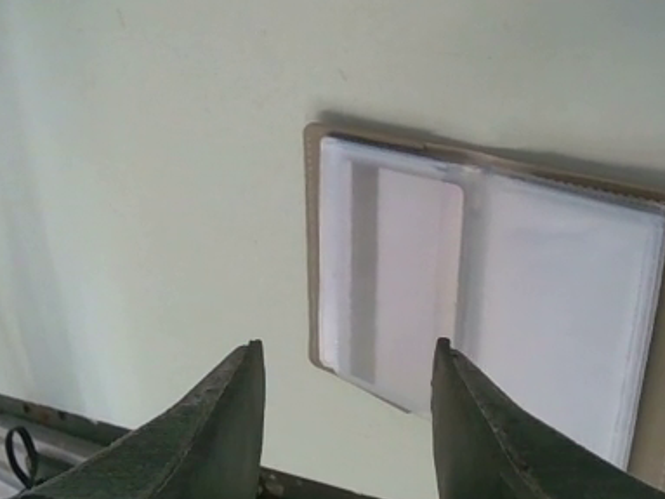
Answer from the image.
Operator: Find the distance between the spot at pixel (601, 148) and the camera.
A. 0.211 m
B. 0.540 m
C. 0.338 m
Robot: A. 0.211 m
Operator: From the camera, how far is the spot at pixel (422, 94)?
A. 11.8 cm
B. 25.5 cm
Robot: B. 25.5 cm
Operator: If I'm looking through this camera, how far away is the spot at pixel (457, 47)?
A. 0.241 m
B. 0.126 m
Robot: A. 0.241 m
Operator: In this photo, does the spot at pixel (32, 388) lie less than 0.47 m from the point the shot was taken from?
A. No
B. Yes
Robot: A. No
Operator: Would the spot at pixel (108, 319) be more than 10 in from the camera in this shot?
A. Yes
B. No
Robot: A. Yes
